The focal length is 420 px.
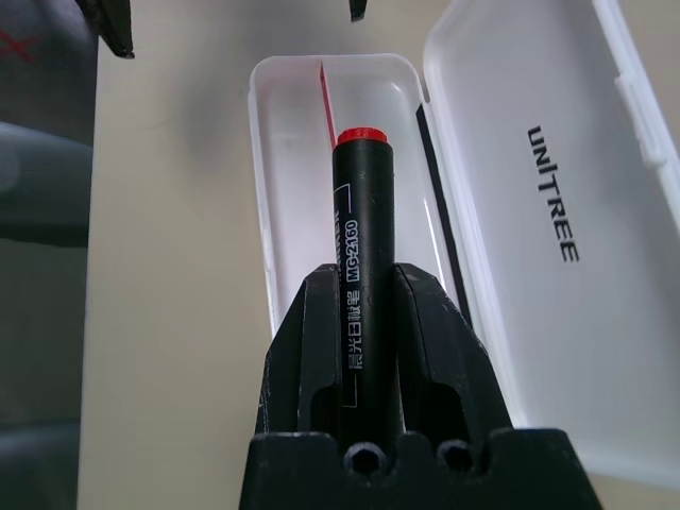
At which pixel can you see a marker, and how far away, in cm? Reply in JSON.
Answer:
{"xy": [359, 256], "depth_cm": 11.6}

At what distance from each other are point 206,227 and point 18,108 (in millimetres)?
1115

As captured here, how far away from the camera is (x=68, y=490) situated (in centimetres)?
30.6

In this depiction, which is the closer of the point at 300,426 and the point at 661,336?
the point at 300,426

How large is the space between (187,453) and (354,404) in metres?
0.10

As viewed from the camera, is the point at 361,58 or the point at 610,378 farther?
the point at 361,58

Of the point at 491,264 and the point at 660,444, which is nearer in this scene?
the point at 660,444

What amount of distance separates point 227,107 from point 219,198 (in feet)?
0.16

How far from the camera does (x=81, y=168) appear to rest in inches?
14.50

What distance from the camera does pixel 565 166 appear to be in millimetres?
148

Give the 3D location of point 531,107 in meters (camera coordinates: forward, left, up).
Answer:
(0.161, -0.077, 0.057)

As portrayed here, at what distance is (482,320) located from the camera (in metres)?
0.18

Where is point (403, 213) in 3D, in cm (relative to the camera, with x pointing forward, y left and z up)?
(20.2, -3.4, 2.0)

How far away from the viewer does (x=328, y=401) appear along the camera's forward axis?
8.2 centimetres

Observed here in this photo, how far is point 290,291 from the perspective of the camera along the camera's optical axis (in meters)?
0.19

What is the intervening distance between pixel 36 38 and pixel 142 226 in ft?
3.98

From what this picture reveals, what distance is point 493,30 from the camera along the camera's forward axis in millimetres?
177

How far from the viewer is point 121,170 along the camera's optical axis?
0.645 ft
